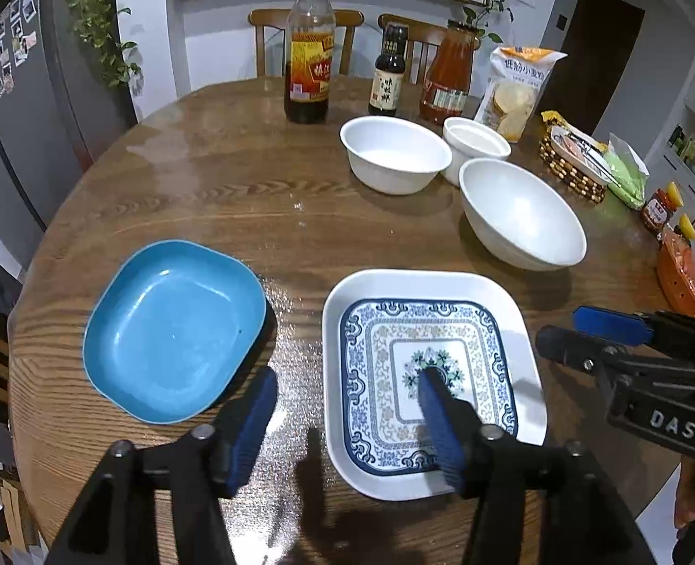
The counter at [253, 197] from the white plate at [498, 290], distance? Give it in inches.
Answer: 9.5 in
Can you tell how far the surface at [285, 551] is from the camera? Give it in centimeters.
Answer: 12.1 cm
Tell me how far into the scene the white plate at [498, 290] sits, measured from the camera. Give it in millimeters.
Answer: 215 mm
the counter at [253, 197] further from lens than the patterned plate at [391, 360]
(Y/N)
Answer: Y
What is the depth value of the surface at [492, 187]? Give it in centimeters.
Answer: 27.9 cm
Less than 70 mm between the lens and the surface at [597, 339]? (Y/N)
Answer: N
